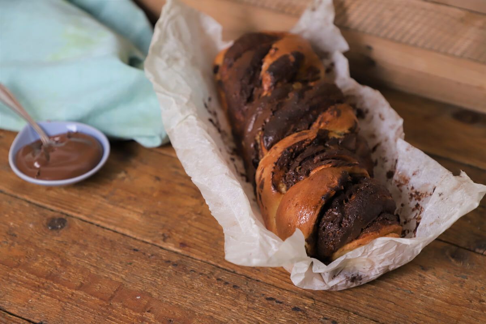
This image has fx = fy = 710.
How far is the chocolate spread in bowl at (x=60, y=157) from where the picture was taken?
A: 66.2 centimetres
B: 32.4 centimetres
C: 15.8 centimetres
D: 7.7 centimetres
A
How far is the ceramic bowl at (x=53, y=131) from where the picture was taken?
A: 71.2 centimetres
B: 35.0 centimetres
A
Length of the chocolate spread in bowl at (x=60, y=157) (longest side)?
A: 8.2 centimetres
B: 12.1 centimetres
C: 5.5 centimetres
A
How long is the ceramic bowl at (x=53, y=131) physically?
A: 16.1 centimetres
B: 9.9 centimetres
B
